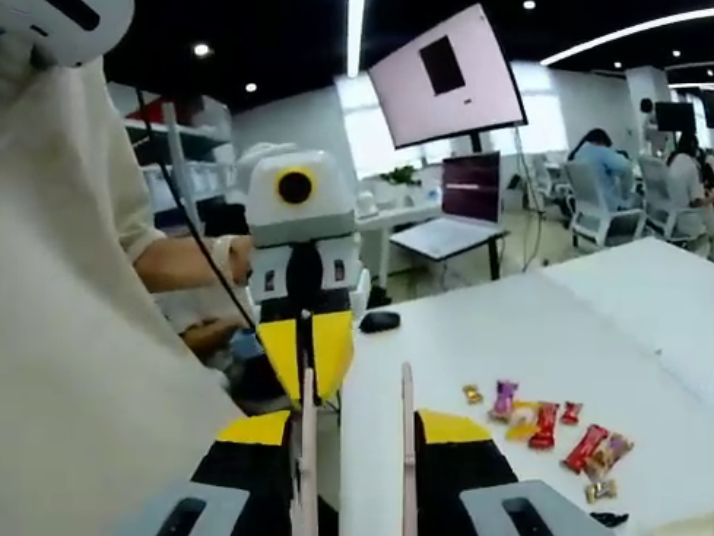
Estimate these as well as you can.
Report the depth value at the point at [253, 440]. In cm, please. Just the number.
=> 7.8
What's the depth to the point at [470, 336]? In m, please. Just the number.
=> 0.607
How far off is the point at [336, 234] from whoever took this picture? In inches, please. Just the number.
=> 8.7
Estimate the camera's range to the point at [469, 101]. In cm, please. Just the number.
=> 73.9
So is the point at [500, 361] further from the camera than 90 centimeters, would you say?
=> no
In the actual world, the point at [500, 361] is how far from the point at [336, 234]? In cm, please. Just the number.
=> 44.2
